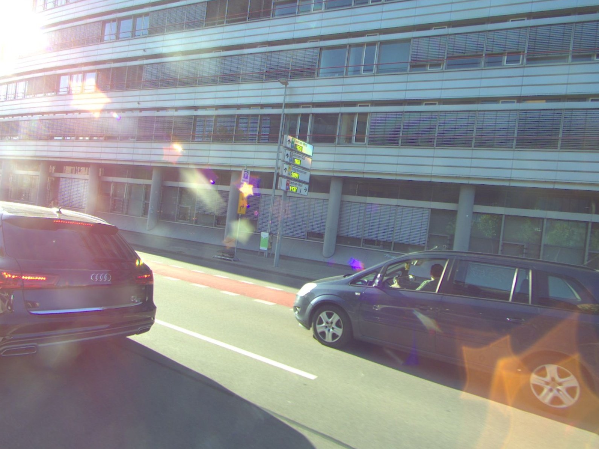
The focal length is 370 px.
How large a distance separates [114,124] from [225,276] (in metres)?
18.0

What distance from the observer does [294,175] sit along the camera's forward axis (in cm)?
1562

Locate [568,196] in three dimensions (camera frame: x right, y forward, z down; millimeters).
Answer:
(11046, 15766, -1098)

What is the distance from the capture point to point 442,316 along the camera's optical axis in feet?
15.4

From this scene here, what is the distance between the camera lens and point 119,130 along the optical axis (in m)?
24.2

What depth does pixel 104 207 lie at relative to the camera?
2615 cm

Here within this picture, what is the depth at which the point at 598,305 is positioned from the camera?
4995 mm

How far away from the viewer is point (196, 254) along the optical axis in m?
17.1

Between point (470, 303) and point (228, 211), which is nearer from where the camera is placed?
point (470, 303)

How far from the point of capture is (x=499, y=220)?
16792 mm

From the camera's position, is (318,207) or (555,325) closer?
(555,325)

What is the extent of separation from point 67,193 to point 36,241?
29.2 m

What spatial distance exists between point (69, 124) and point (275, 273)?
70.7 feet

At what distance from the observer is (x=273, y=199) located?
751 inches

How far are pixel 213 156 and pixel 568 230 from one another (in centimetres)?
1726

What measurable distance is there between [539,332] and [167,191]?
76.1 feet

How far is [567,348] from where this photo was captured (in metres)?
4.07

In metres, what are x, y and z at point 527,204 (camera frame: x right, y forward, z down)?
(9.69, 16.26, -0.81)

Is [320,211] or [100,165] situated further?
[100,165]

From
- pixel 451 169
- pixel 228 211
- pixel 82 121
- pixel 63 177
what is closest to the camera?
pixel 451 169

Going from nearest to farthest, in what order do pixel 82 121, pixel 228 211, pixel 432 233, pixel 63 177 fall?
1. pixel 432 233
2. pixel 228 211
3. pixel 82 121
4. pixel 63 177

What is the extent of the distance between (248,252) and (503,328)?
656 inches

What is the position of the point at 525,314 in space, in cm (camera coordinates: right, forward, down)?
(257, 431, 99)
